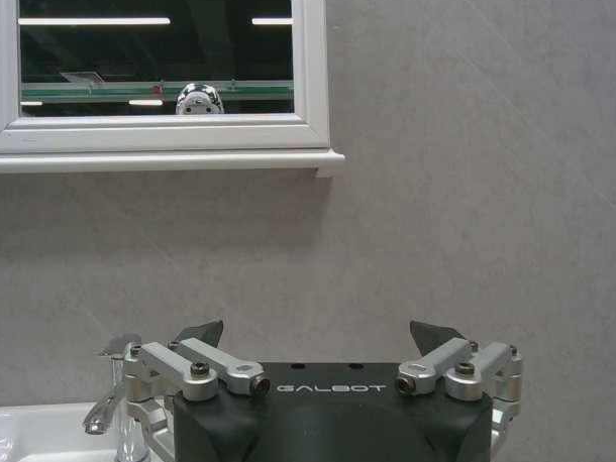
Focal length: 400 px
In camera coordinates, point x=182, y=96 has a depth of 0.575 meters.
From the lens, point x=464, y=141 is about 0.688 meters away.
From the viewpoint of this photo, point x=99, y=216 is 0.643 meters away.
The real-world distance between point x=84, y=80 and point x=99, y=216 is approximately 0.212 meters.
The depth at point x=84, y=80 is 0.564 meters.
Relative to the camera, point x=342, y=249 sits at a depth of 0.670 meters.
